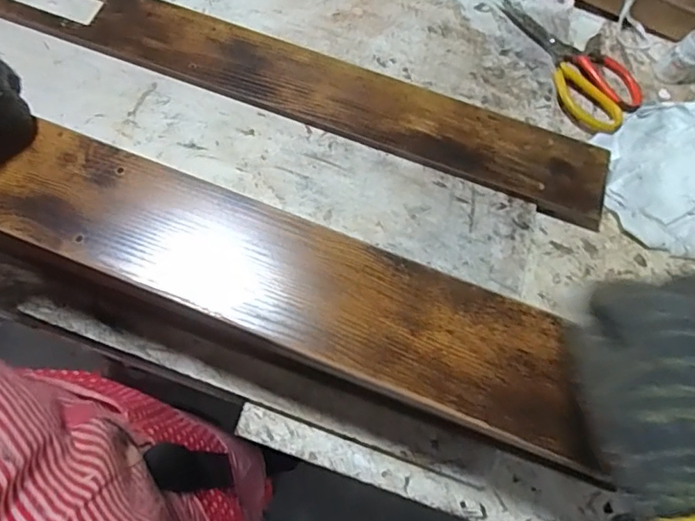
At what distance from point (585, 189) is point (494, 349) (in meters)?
0.272

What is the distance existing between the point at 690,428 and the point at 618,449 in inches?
1.13

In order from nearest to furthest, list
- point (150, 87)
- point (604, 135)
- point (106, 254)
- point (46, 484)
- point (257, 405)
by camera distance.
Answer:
point (46, 484), point (106, 254), point (257, 405), point (150, 87), point (604, 135)

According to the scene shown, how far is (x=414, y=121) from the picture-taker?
21.31 inches

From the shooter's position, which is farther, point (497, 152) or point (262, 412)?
point (497, 152)

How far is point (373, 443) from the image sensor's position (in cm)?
45.5

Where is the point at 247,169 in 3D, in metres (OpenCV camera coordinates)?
(-0.103, -0.094, 0.514)

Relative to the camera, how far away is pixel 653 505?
0.721ft

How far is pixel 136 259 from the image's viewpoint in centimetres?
33.7

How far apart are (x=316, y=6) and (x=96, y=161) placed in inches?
14.10

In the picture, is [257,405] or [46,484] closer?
[46,484]

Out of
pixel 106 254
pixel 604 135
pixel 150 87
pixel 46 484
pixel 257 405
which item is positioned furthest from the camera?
pixel 604 135

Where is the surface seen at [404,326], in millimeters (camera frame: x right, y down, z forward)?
(36, 41, 347)

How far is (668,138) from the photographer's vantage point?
60.2cm

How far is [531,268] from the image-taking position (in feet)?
1.765

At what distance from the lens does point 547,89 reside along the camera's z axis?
0.595 m

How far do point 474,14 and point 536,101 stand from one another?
13.3 centimetres

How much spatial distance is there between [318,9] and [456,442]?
0.479 metres

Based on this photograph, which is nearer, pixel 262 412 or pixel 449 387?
pixel 449 387

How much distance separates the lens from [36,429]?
0.805 feet

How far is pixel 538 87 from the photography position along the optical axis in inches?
23.36

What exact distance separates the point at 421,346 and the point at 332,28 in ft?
1.334

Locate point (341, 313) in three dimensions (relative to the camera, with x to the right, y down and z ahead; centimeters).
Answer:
(-0.5, 3.3, 34.5)
